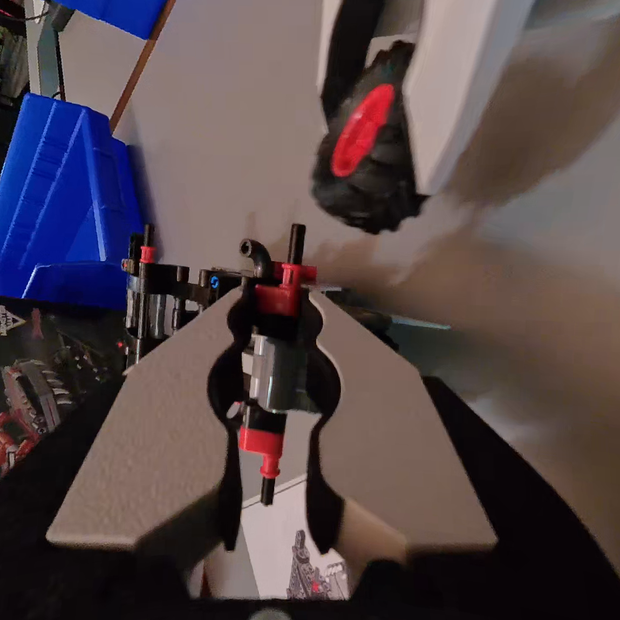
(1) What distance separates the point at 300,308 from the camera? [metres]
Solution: approx. 0.136 m
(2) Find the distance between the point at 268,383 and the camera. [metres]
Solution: approx. 0.137 m
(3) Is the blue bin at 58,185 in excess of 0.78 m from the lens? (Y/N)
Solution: N
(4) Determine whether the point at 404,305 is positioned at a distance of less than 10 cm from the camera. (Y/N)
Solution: N
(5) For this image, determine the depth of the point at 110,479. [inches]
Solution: approx. 2.7 in
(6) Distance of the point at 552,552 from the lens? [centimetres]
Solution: approx. 6.4 cm
